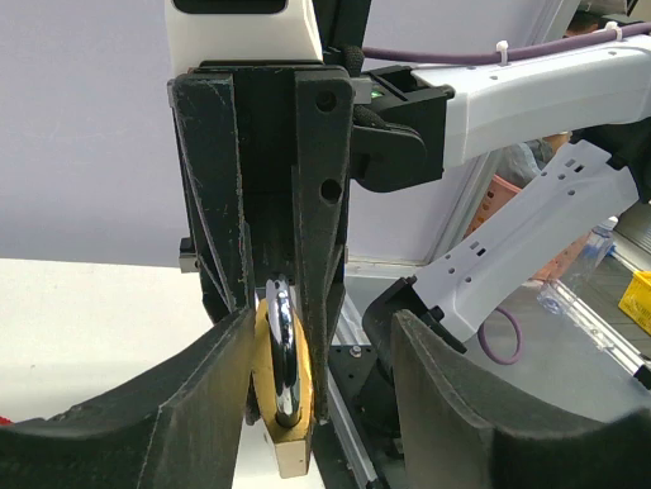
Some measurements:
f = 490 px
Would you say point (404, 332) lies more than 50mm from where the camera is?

Yes

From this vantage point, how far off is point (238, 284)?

173mm

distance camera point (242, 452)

429mm

